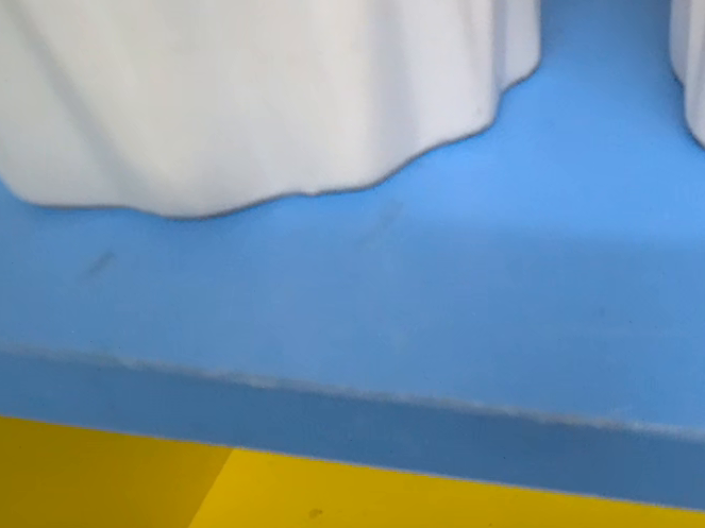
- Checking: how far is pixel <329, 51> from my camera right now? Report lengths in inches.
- roughly 3.4 inches
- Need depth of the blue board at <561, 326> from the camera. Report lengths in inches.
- roughly 3.0 inches
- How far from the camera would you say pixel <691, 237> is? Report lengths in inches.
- roughly 3.2 inches
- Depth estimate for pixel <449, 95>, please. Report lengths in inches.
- roughly 3.8 inches
